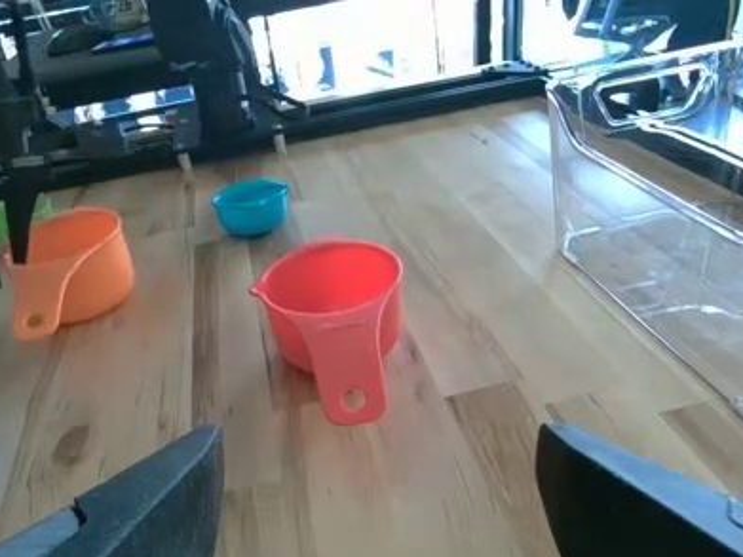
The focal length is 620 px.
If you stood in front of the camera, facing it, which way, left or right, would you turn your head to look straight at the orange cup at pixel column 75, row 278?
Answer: Right.
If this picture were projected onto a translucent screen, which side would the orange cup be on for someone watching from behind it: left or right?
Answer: Right.
